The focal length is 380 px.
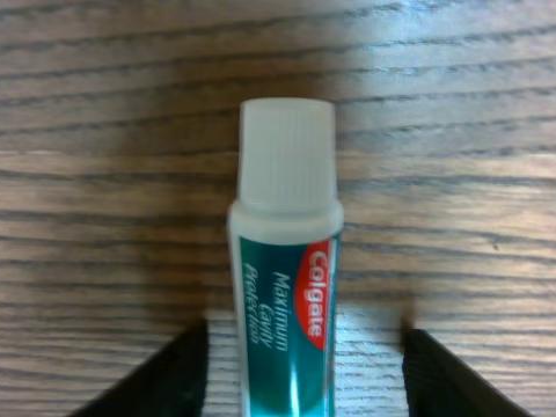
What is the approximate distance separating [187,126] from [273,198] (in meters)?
0.029

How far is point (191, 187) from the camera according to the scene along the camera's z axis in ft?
0.276

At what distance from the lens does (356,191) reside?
0.271 ft

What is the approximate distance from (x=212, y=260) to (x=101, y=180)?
3.0 centimetres

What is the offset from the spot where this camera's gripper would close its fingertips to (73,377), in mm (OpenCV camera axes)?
(-60, 10, 7)

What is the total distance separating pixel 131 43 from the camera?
0.247ft

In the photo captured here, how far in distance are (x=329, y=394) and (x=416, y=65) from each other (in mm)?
73

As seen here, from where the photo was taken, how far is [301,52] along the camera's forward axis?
7.4 centimetres

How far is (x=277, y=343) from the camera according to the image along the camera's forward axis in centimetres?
7.2

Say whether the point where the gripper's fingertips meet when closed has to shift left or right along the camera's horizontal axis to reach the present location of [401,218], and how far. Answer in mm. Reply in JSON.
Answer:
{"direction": "right", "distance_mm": 21}

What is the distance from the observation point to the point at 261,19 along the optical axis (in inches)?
2.86

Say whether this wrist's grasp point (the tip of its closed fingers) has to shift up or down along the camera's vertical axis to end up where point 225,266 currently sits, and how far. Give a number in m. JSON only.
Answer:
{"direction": "up", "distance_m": 0.020}

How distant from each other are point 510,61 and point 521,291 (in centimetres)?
5.5

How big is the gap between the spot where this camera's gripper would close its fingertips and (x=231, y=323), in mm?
19

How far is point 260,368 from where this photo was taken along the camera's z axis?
0.076 meters

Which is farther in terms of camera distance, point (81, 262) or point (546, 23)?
point (81, 262)

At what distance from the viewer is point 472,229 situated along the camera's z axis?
8.5 centimetres

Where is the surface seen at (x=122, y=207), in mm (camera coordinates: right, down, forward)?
(-34, 0, 86)

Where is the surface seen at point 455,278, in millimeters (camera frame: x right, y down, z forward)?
(44, 17, 89)

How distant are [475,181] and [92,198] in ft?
0.279

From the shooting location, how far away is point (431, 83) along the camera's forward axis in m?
0.075

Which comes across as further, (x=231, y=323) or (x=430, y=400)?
(x=231, y=323)

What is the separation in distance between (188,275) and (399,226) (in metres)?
0.051

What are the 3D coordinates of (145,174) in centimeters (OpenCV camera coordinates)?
(-2.8, -0.7, 8.4)

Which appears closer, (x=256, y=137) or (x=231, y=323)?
(x=256, y=137)
